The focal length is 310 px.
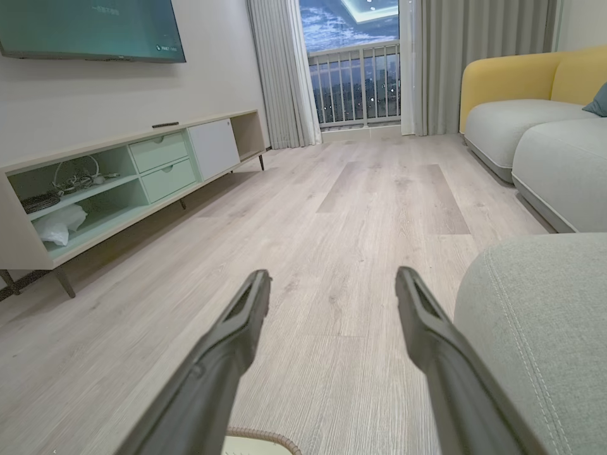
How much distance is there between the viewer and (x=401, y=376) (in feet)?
2.196

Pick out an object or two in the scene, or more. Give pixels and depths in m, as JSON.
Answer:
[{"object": "low TV cabinet", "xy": [97, 183], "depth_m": 1.384}, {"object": "seat", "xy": [557, 328], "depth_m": 0.274}]

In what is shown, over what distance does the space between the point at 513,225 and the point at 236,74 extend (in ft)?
9.326

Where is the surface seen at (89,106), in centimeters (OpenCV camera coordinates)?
(-106.1, -60.2, 162.9)

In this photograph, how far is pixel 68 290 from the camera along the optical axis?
1.214 meters

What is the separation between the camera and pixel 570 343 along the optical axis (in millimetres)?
256

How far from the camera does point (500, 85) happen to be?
2368 mm

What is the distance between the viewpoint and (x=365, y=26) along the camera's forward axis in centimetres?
339.4

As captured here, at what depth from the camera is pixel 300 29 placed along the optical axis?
11.074 feet

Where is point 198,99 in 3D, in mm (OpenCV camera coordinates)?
(-806, -992, 2506)

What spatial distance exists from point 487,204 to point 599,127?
520mm

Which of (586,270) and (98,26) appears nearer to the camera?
(586,270)

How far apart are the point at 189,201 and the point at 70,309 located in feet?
3.804

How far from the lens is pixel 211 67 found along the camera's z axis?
8.779ft

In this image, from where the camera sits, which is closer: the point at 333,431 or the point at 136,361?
the point at 333,431

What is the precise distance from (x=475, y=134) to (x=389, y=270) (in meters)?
1.662

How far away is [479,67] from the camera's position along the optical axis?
2408mm

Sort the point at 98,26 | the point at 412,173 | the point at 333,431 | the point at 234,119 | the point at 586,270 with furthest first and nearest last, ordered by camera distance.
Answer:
the point at 234,119, the point at 412,173, the point at 98,26, the point at 333,431, the point at 586,270
